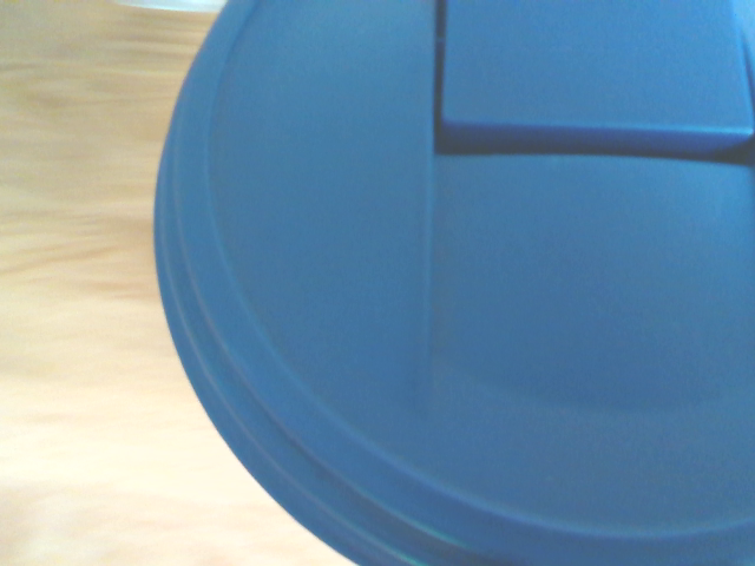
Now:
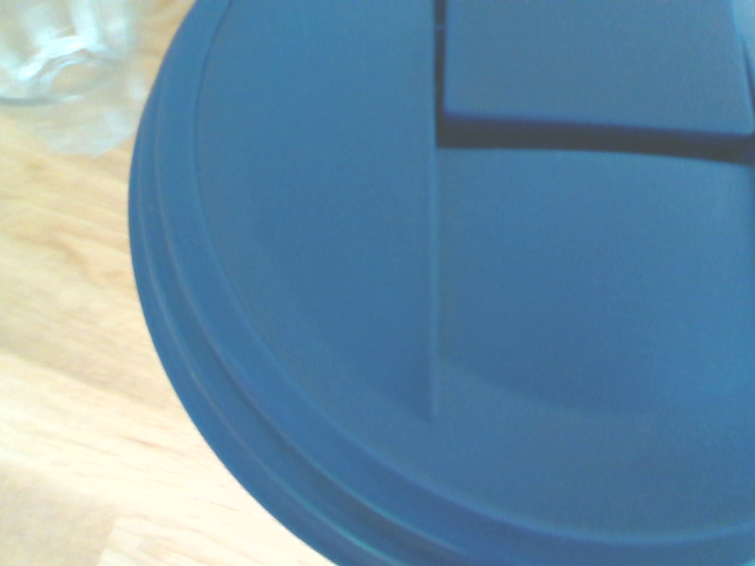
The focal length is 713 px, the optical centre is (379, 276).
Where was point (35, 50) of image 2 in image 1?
out of view
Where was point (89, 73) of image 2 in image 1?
out of view
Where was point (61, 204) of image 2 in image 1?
out of view
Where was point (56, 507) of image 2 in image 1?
out of view
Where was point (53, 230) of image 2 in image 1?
out of view
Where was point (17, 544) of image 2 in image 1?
out of view
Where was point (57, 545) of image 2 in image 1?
[0, 531]
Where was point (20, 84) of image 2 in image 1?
out of view
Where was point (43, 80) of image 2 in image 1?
out of view
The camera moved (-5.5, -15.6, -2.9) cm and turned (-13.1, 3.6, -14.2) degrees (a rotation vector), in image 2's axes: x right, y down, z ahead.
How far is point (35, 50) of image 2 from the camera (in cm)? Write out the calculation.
Match in image 1: out of view, so can't triangulate
Depth by eye ≈ 40.2 cm
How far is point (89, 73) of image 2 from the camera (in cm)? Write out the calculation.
Match in image 1: out of view, so can't triangulate
Depth by eye ≈ 41.0 cm
